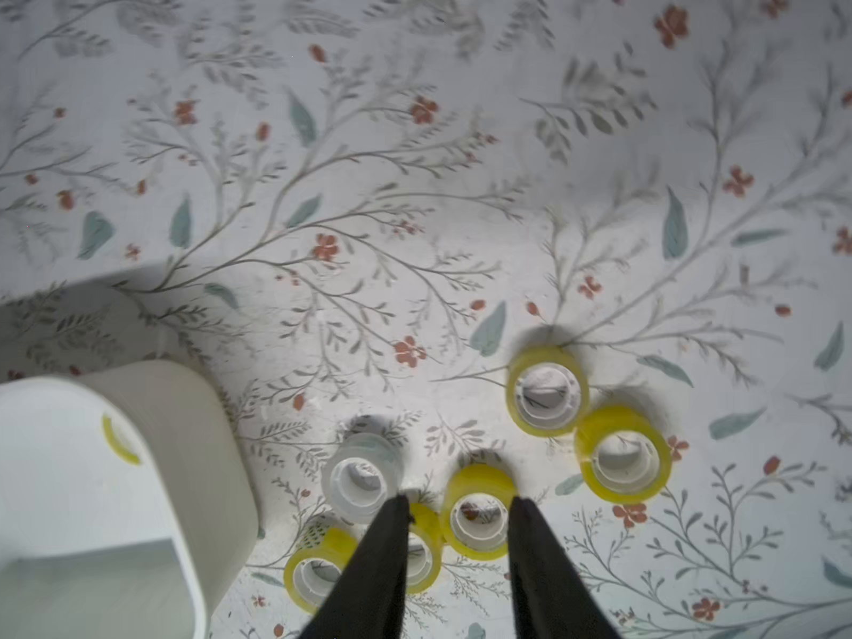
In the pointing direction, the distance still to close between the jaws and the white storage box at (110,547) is 9.9cm.
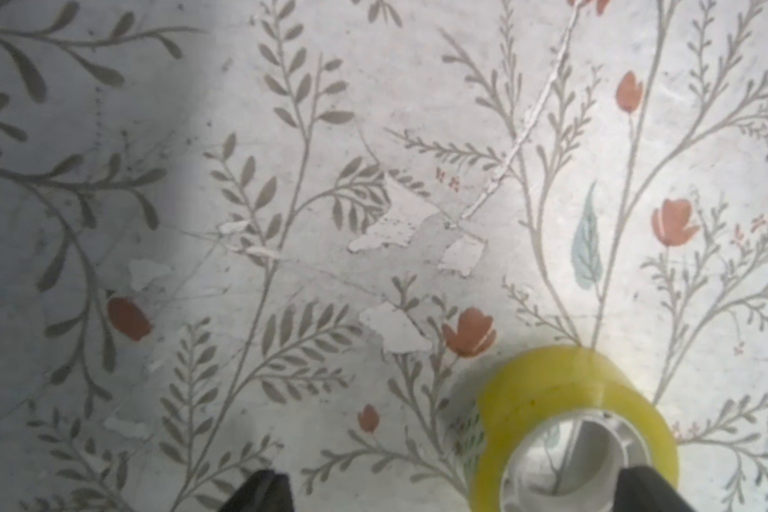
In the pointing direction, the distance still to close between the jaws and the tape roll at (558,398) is 1.4cm.
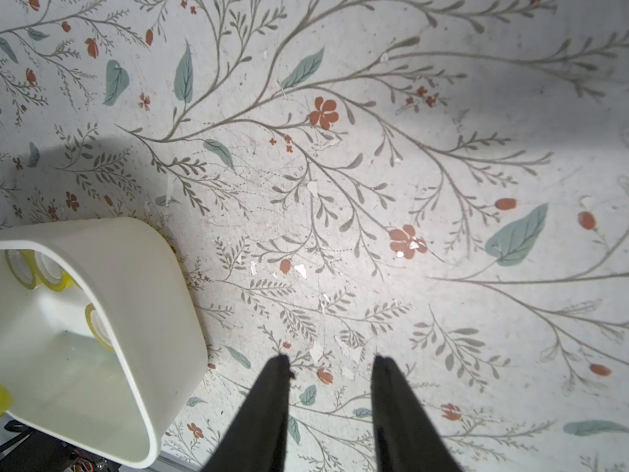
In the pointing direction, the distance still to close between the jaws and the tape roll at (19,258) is 17.3cm.
